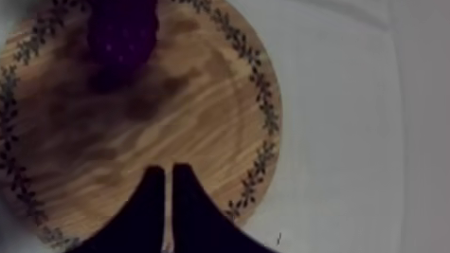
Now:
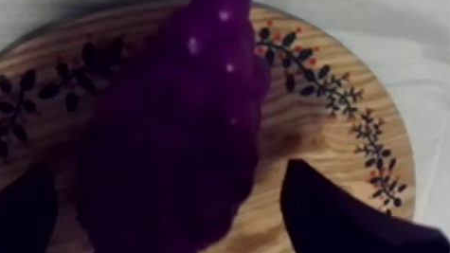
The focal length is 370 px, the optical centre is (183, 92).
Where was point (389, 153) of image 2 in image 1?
[239, 31]
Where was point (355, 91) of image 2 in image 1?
[207, 0]
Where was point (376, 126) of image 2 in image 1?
[224, 16]
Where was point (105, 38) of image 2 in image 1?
out of view
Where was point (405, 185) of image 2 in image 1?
[258, 51]
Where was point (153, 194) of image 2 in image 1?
[119, 11]
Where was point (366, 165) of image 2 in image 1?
[226, 38]
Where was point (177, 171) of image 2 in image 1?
[127, 2]
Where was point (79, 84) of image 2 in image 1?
[86, 0]
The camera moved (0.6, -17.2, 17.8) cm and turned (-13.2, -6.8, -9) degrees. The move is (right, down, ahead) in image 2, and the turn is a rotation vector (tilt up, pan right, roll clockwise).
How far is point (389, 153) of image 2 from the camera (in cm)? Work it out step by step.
Match in image 1: (239, 31)
Lens distortion: too large to triangulate
Depth ≈ 17.9 cm
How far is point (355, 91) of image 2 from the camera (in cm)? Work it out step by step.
Match in image 1: (207, 0)
Lens distortion: too large to triangulate
Depth ≈ 16.5 cm
